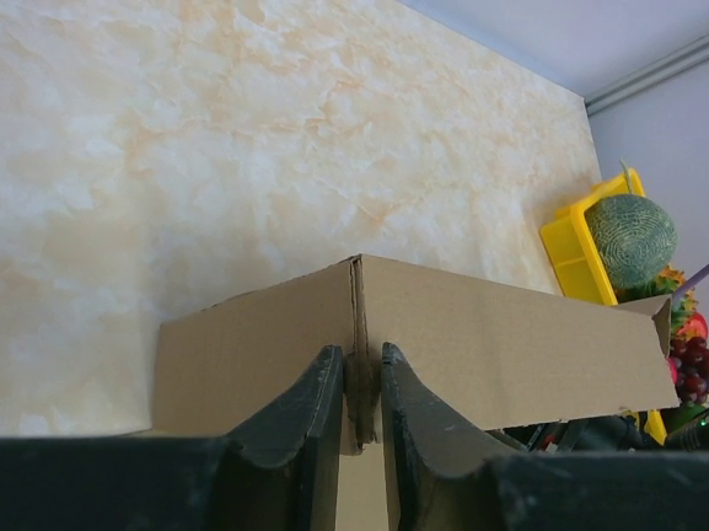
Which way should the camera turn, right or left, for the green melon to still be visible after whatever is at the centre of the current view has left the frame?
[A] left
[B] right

B

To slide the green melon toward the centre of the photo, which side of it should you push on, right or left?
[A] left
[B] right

B

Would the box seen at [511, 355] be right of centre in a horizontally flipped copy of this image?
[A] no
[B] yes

A

